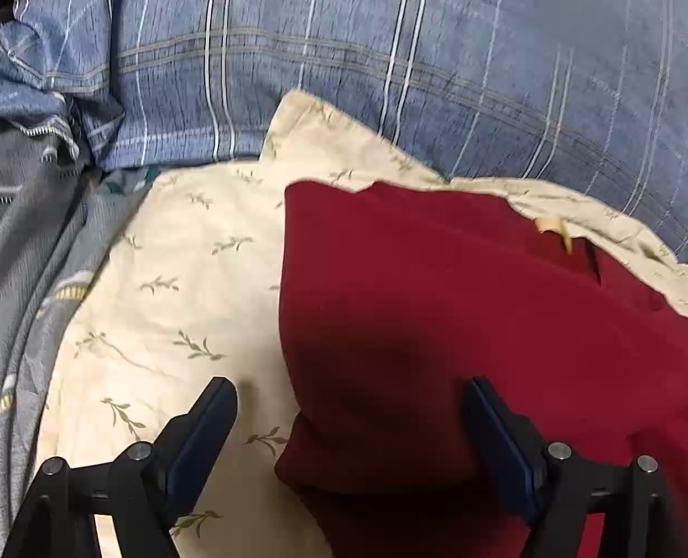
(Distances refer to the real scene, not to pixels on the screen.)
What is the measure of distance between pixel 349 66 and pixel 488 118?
0.130 m

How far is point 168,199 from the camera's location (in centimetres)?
24.2

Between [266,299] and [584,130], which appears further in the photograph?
[584,130]

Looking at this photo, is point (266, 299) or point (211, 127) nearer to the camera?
point (266, 299)

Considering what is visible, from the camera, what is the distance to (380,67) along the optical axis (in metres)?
0.242

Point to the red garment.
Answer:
(477, 315)

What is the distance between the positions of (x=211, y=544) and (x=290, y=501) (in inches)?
1.68

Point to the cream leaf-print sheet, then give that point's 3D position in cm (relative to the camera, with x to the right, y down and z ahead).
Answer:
[172, 270], at (-10.8, -0.6, 19.7)

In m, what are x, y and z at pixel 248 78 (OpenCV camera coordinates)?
(-0.083, -0.173, 0.248)

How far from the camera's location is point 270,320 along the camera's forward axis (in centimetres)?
18.6

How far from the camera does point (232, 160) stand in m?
0.289

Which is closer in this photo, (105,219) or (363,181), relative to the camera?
(105,219)

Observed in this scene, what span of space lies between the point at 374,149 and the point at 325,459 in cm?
24.3

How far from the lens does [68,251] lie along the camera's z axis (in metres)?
0.193

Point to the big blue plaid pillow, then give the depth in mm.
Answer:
(366,49), 233 mm

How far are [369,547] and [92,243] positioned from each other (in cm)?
24.3

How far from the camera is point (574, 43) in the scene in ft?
0.649

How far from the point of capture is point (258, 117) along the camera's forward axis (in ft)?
0.902

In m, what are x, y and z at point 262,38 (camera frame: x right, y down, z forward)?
(-0.068, -0.200, 0.226)

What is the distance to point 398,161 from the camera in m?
0.285
